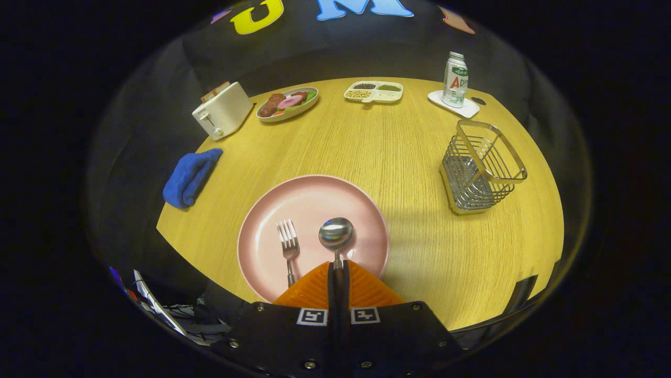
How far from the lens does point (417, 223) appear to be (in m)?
0.186

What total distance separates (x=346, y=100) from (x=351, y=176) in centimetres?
31.3

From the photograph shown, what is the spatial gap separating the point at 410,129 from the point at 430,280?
0.944 ft

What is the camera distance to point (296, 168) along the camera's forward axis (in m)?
0.275

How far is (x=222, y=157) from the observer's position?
364mm

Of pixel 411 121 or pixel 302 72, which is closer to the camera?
pixel 411 121

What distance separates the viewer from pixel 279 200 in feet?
0.751

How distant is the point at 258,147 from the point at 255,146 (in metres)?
0.015

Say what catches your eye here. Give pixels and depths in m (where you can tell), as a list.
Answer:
- folded blue cloth [190,176]
- wire cutlery holder [479,168]
- metal fork [288,242]: 0.196 m
- can [455,80]
- pink plate [314,199]: 0.223 m
- metal spoon [336,233]: 0.169 m

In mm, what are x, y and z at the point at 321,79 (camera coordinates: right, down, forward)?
(-75, -559, 556)

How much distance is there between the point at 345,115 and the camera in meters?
0.352

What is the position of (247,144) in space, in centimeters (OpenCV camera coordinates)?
(-22.8, -14.7, 36.6)

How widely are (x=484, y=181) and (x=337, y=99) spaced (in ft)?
1.409

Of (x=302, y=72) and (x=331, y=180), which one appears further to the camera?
(x=302, y=72)

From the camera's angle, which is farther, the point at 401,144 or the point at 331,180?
the point at 401,144

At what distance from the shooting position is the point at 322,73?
52.9 centimetres

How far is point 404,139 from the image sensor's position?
27.0cm

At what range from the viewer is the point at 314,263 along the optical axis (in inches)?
7.11
